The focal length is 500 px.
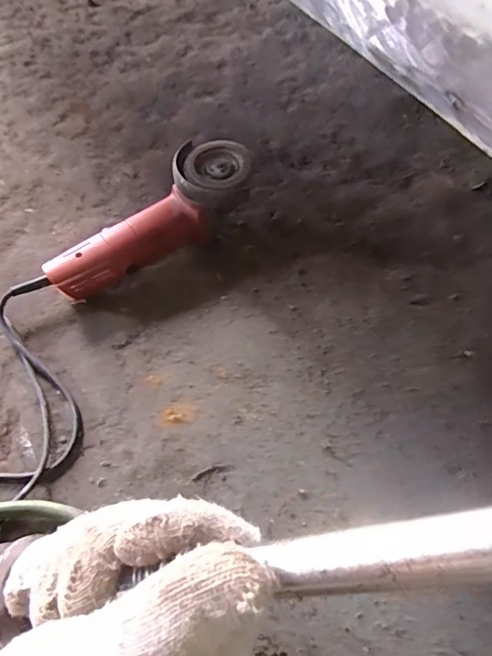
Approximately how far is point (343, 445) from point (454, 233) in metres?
0.335

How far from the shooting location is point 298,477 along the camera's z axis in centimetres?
52.6

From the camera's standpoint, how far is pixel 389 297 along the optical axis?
0.634m

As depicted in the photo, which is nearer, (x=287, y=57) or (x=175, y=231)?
(x=175, y=231)

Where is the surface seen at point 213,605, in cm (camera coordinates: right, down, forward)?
(-0.9, 7.1, 12.6)

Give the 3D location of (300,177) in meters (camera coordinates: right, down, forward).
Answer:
(0.074, -0.213, 0.729)

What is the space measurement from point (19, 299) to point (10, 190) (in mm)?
192

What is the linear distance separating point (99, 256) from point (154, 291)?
89 millimetres

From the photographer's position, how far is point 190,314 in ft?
2.017

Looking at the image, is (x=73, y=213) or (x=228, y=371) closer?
(x=228, y=371)

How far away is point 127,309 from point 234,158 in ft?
0.735

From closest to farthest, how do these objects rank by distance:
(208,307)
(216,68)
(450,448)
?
(450,448), (208,307), (216,68)

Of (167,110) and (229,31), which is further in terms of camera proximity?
(229,31)

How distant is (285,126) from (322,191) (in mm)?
143

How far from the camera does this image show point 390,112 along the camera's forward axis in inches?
31.72

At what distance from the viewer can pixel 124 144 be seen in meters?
0.738

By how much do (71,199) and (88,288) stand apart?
0.175 m

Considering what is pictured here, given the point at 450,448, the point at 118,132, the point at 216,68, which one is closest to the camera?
the point at 450,448

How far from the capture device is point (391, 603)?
489mm

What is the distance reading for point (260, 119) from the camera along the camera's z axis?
31.28 inches

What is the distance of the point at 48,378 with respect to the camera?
1.810 feet

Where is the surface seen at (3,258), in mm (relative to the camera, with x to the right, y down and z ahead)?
(-321, -93, 626)

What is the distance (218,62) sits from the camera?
0.827 meters
